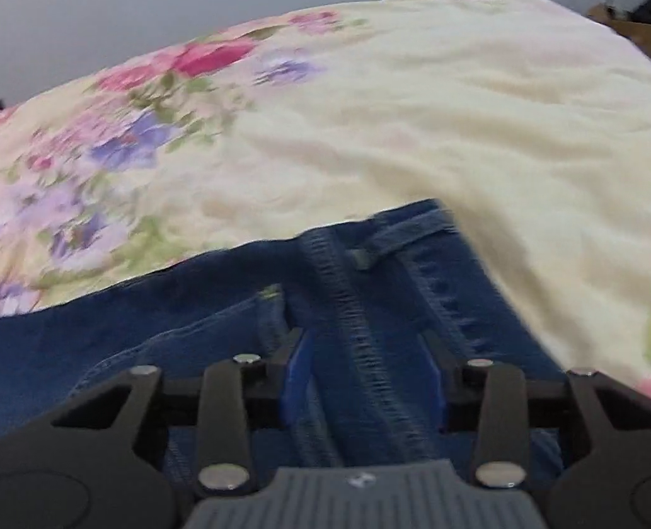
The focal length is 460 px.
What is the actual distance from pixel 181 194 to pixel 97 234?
81mm

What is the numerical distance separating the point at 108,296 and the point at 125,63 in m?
0.499

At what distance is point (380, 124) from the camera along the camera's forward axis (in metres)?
0.378

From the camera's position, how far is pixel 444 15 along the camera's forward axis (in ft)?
1.698

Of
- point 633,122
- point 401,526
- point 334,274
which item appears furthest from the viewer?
point 633,122

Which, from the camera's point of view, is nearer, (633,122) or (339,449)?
(339,449)

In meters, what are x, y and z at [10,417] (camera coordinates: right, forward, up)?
(-0.207, 0.247, -0.103)

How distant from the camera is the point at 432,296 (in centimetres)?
23.6

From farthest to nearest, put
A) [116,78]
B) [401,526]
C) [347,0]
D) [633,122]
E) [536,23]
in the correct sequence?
[347,0]
[116,78]
[536,23]
[633,122]
[401,526]

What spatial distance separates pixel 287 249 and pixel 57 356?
17.6 cm

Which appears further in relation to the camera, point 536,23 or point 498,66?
point 536,23

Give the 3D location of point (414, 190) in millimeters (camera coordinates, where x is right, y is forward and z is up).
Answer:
(61, 319, 51)

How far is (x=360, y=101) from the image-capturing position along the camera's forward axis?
40.8 cm

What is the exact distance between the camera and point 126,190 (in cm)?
39.6

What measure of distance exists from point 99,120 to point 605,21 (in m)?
1.718

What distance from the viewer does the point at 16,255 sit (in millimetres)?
367

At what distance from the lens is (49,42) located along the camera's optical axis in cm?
152.4

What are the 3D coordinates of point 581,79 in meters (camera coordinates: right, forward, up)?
(0.241, 0.375, 0.173)

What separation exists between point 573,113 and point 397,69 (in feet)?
0.589

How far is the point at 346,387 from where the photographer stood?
21.4 cm

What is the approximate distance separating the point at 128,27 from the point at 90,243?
157.0 centimetres

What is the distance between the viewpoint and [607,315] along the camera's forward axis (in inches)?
8.63

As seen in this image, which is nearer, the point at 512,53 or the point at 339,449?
the point at 339,449
